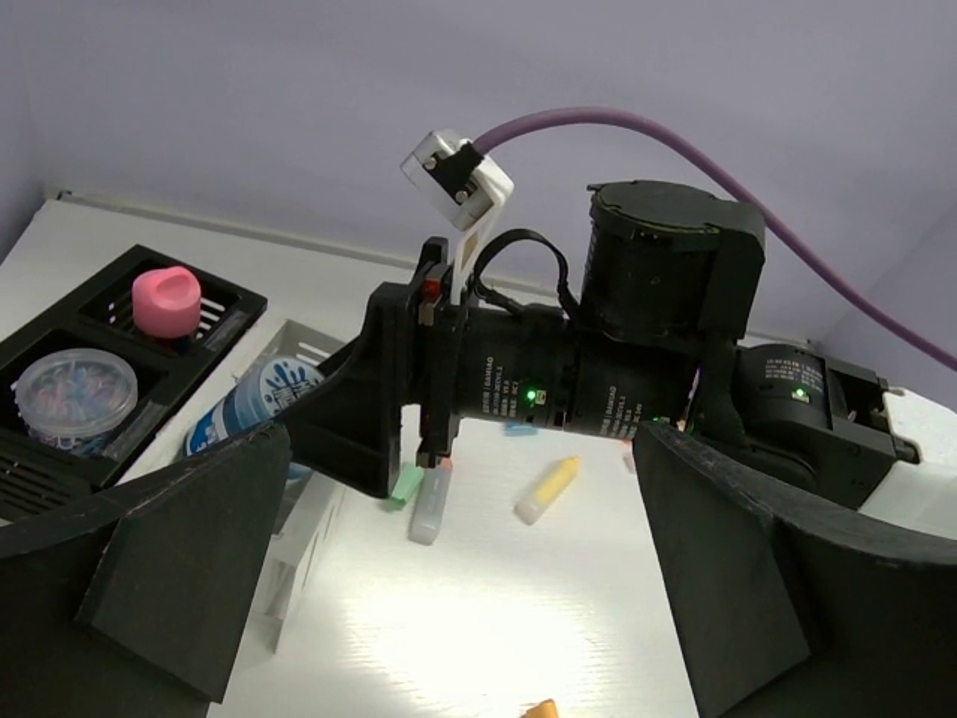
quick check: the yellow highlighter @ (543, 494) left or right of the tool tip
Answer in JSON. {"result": "right"}
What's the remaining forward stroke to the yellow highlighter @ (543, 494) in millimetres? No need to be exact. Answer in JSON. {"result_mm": 178}
